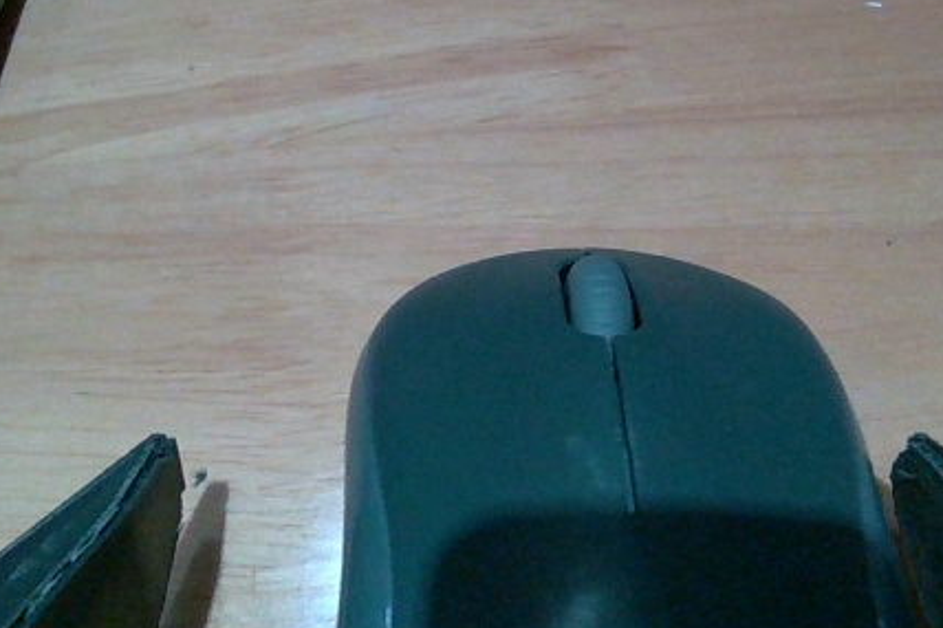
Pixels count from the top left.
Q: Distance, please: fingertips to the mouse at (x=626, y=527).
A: 1.9 centimetres
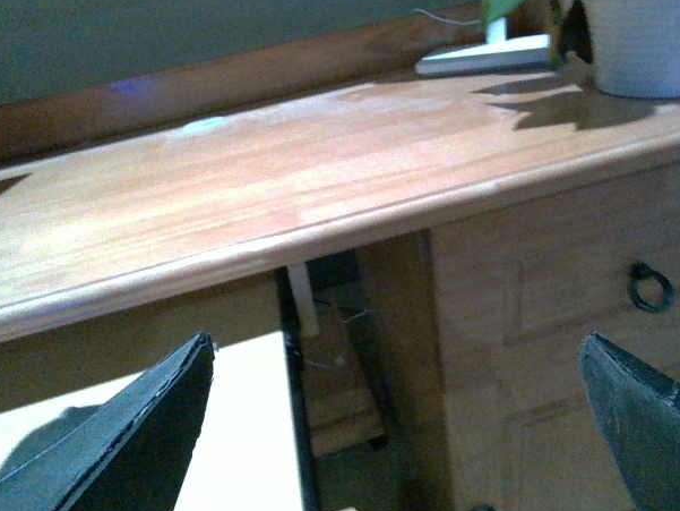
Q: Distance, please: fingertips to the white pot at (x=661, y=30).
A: 44.6 centimetres
